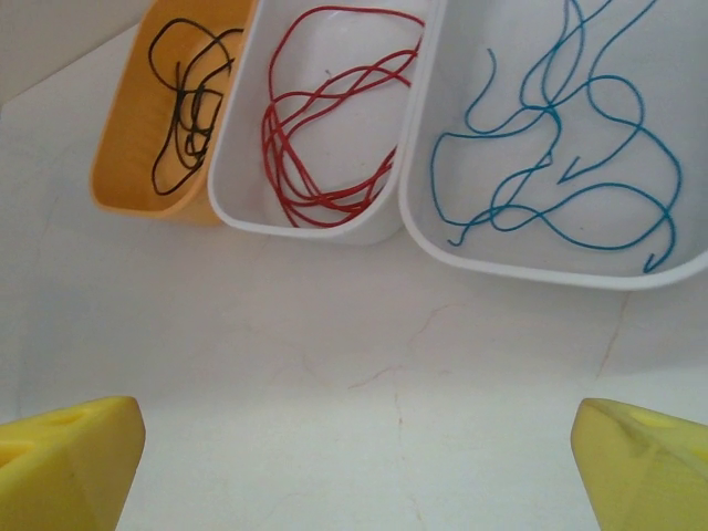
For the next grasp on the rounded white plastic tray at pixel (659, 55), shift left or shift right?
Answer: Right.
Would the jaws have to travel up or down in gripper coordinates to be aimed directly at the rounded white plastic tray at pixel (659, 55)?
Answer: Up.
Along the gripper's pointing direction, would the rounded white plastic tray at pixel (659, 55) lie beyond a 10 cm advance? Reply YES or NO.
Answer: YES.
